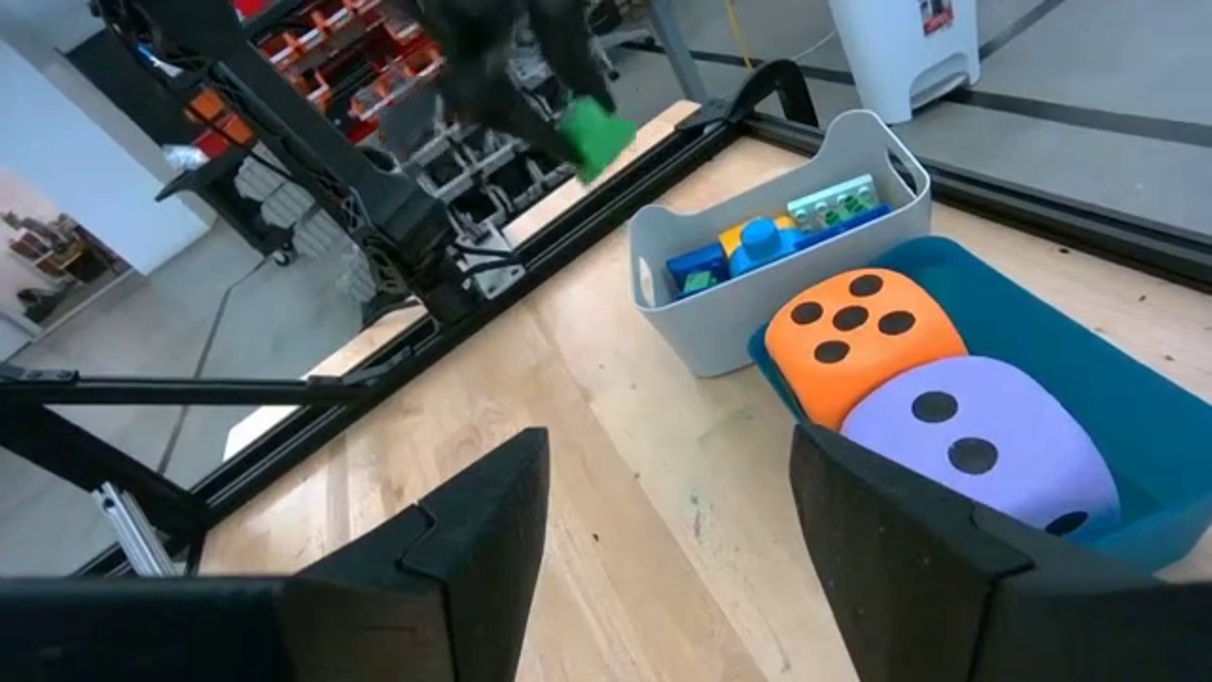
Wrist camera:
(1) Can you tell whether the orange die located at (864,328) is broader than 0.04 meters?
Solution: Yes.
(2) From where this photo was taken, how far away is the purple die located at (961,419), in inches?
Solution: 9.7 inches.
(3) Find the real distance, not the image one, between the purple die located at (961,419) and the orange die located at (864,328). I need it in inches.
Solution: 2.7 inches.
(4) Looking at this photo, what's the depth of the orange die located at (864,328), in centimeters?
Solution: 29.9 centimeters.
